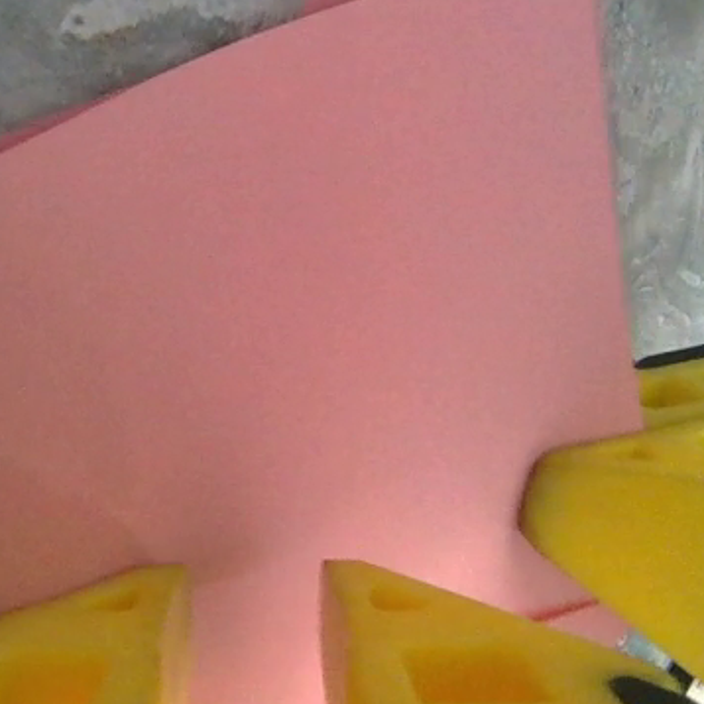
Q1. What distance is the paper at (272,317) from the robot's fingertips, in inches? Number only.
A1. 1.4

